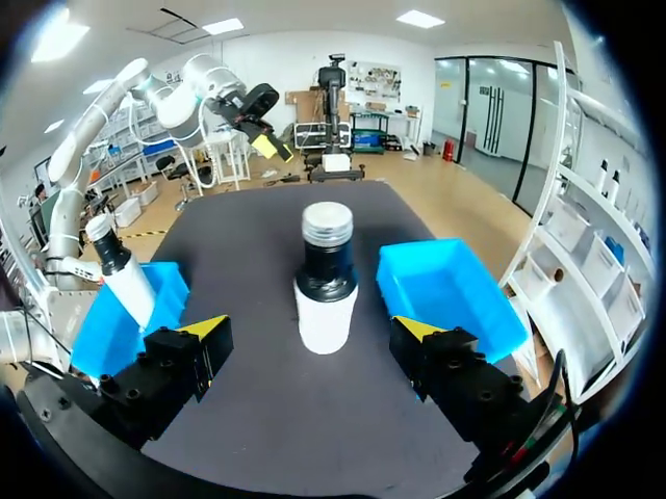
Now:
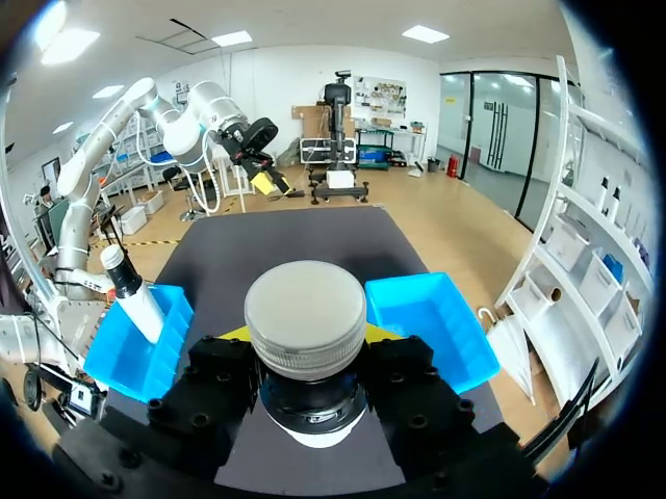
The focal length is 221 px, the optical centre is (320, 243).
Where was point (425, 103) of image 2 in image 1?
[419, 87]
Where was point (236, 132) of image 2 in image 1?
[235, 99]
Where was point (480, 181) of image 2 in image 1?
[476, 165]
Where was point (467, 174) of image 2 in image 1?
[463, 158]
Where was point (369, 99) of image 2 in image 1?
[363, 83]
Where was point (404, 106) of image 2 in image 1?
[398, 90]
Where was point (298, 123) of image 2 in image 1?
[291, 108]
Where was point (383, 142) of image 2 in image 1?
[378, 126]
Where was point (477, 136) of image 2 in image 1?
[472, 121]
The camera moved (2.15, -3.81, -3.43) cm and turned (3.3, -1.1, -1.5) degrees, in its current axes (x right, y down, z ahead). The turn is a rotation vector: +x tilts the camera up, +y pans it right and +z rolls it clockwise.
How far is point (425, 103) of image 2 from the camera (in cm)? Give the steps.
In image 1: (419, 87)
Lens distortion: too large to triangulate
Estimated depth ≈ 364.7 cm
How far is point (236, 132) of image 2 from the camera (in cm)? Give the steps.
In image 1: (235, 99)
Lens distortion: too large to triangulate
Estimated depth ≈ 39.8 cm
